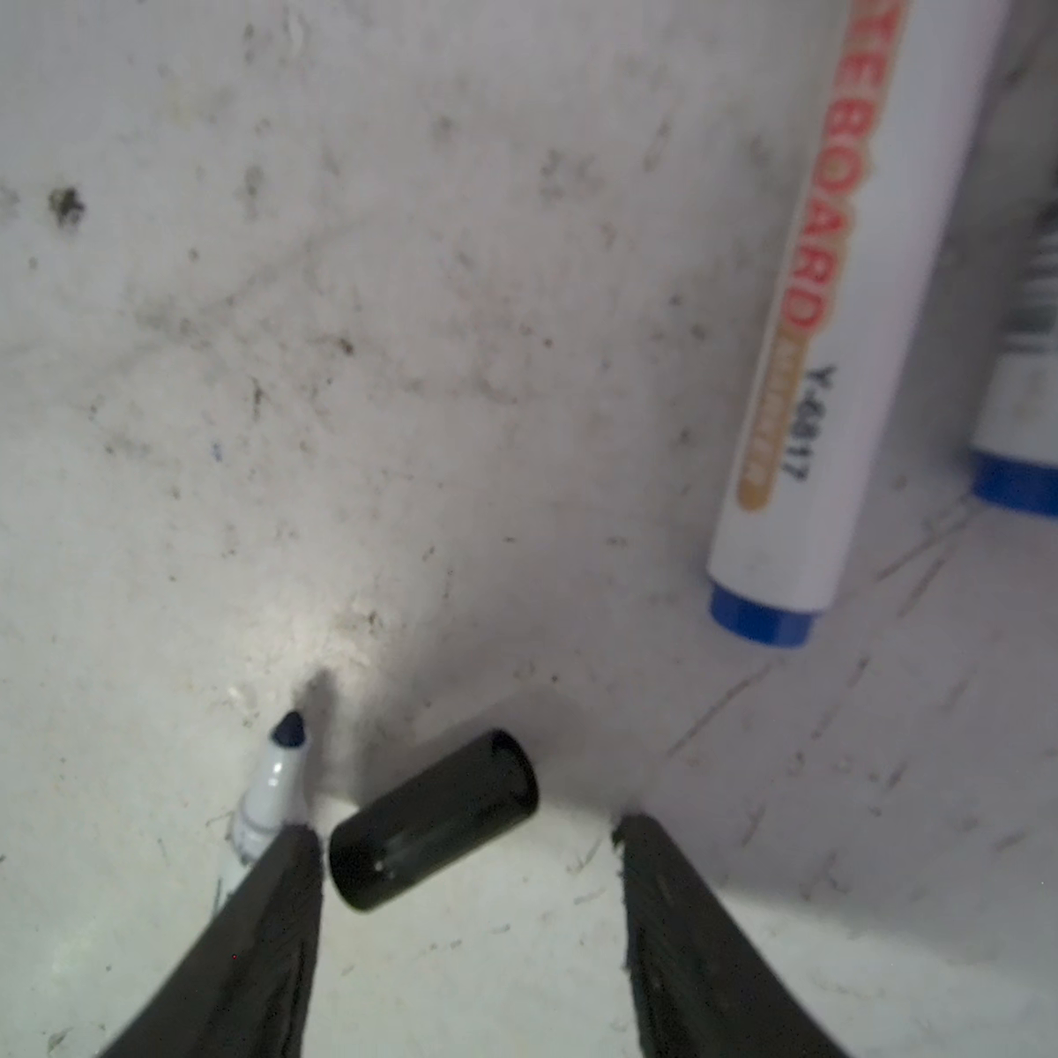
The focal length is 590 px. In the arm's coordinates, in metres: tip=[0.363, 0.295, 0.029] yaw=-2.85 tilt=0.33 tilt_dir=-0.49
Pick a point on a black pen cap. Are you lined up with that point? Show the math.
Black pen cap: at (469, 799)
Where the gripper would land: (456, 851)
Offset right in the image ≈ 0.003 m
Offset up in the image ≈ 0.011 m
Image right, in the arm's axes = (cos(yaw), sin(yaw)) = (cos(-2.85), sin(-2.85)) = (-0.958, -0.287)
Image up, in the arm's axes = (-sin(yaw), cos(yaw)) = (0.287, -0.958)
Move = offset right × image right + offset up × image up = 0.003 × (-0.958, -0.287) + 0.011 × (0.287, -0.958) = (0.000, -0.011) m
Goal = tip + move = (0.363, 0.295) + (0.000, -0.011) = (0.363, 0.284) m
Distance to move = √(0.000² + (-0.011)²) = 0.011 m
Lined up (within 0.02 m)? 0.011 < 0.02, so yes
